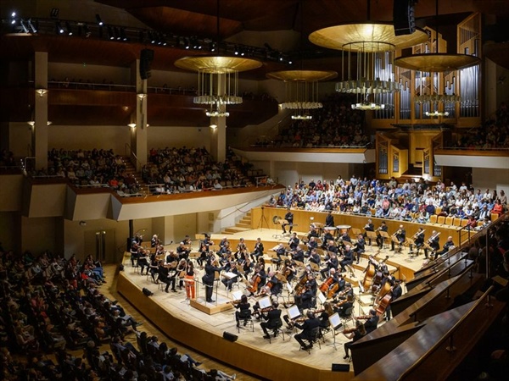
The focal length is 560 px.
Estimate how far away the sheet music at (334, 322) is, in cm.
1024.2
